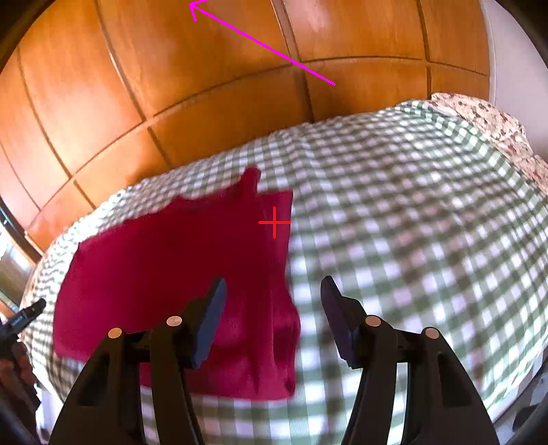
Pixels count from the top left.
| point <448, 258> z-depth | 157 millimeters |
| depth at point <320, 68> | 372 millimeters |
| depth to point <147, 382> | 129 millimeters |
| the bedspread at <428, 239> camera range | 180 millimeters |
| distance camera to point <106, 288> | 212 millimeters |
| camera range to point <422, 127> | 323 millimeters |
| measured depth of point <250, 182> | 285 millimeters |
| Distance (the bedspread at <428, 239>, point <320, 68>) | 429 millimeters |
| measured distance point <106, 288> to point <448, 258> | 409 millimeters |
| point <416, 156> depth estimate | 276 millimeters |
